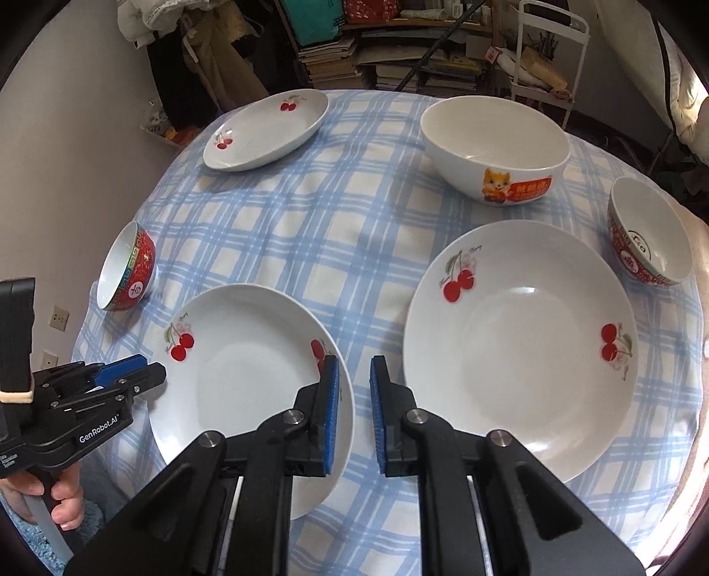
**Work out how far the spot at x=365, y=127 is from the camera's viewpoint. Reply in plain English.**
279 millimetres.

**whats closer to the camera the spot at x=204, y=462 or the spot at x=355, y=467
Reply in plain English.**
Should be the spot at x=204, y=462.

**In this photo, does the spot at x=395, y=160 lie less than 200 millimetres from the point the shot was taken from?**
Nope.

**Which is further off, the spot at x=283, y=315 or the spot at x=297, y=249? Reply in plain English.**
I think the spot at x=297, y=249.

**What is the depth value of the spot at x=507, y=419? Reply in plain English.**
Maybe 152 millimetres.

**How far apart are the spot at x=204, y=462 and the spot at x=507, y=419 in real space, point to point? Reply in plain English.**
Around 180 millimetres.

